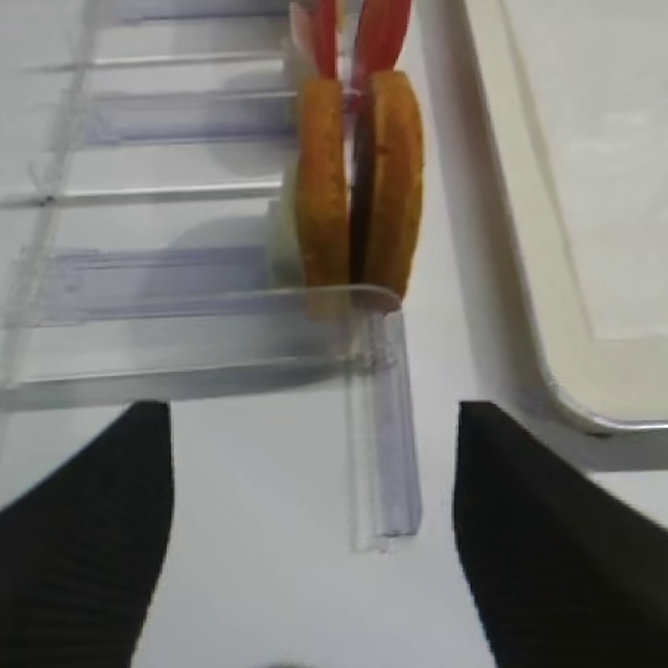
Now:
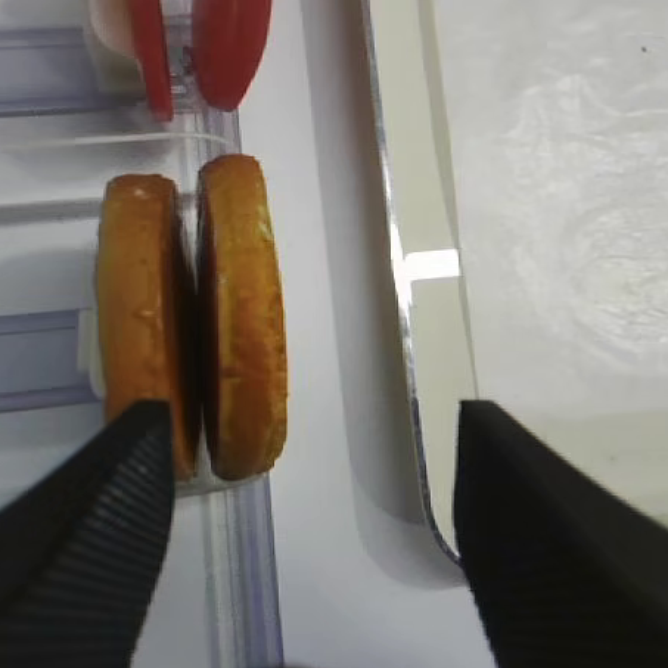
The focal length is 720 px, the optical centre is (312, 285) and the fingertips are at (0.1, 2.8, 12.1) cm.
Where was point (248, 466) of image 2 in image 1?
[393, 249]
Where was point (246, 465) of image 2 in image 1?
[393, 246]
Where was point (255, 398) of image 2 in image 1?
[402, 171]
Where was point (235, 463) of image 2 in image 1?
[383, 240]
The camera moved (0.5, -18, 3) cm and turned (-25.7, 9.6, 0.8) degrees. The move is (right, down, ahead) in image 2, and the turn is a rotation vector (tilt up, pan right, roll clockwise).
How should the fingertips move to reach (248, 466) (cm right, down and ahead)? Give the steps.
Same point in image 1: (393, 249)
Lens distortion: small
Without the rotation = (393, 249) rotated by (25.7, -9.6, -0.8) degrees = (269, -107)
Parallax in y = -107 - 466 = -573 px
Pixels from centre = -107 - 285 = -392 px
Depth = (focal length * move down - pixels from centre * move ahead) / parallax = (720 * (-18) - (-392) * 3) / (-573) = (-12960 - (-1176)) / (-573) = -11784 / (-573) = 20.6 cm
Right of the camera = (x - centre x) * depth / focal length = (248 - 312) * 20.6 / 720 = -1.8 cm
Down from the camera = (y - centre y) * depth / focal length = (466 - 285) * 20.6 / 720 = 5.2 cm
Offset = (right, down, depth) - fingertips = (-1.8, 5.2, 20.6) - (0.1, 2.8, 12.1) = (-1.9, 2.4, 8.5) cm
Is that point where the fingertips would close? no
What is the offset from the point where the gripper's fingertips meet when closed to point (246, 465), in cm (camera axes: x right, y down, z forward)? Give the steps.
Same point in image 1: (393, 246)
Lens distortion: small
Without the rotation = (393, 246) rotated by (25.7, -9.6, -0.8) degrees = (269, -111)
Parallax in y = -111 - 465 = -576 px
Pixels from centre = -111 - 285 = -396 px
Depth = (focal length * move down - pixels from centre * move ahead) / parallax = (720 * (-18) - (-396) * 3) / (-576) = (-12960 - (-1188)) / (-576) = -11772 / (-576) = 20.4 cm
Right of the camera = (x - centre x) * depth / focal length = (246 - 312) * 20.4 / 720 = -1.9 cm
Down from the camera = (y - centre y) * depth / focal length = (465 - 285) * 20.4 / 720 = 5.1 cm
Offset = (right, down, depth) - fingertips = (-1.9, 5.1, 20.4) - (0.1, 2.8, 12.1) = (-2.0, 2.3, 8.3) cm
Is that point where the fingertips would close? no
